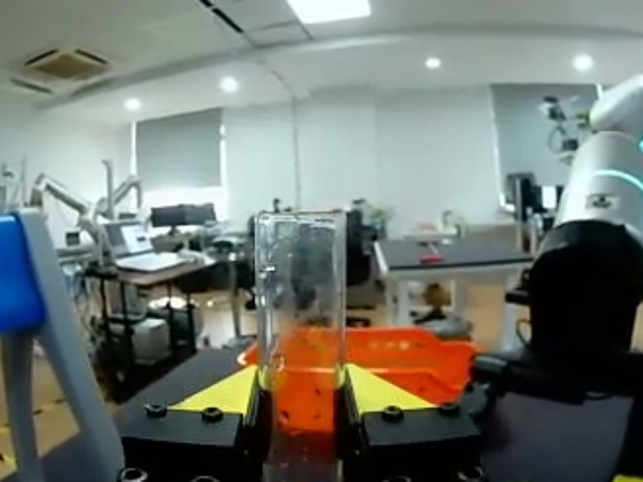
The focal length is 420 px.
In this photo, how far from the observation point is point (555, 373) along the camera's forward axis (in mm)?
214

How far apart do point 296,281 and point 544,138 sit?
571.8cm

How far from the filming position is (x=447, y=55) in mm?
3892

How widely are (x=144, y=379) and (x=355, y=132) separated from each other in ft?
13.004

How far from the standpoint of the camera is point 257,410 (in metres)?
0.088

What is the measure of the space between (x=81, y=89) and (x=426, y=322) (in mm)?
4439

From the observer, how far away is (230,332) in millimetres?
3352

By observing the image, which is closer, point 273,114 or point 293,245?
point 293,245

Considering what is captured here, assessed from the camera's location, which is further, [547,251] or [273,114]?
[273,114]

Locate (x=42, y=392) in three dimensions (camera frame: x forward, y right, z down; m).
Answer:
(1.945, -1.628, 0.934)

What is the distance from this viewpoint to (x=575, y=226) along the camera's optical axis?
0.200 meters

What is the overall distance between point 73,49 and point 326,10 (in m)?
2.349

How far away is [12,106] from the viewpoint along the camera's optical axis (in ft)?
12.581

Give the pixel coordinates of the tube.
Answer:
(300,292)

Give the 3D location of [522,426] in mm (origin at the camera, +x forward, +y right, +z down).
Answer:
(419, 239, 222)

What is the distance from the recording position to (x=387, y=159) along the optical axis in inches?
201.75

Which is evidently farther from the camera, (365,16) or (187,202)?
(187,202)

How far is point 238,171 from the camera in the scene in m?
5.496
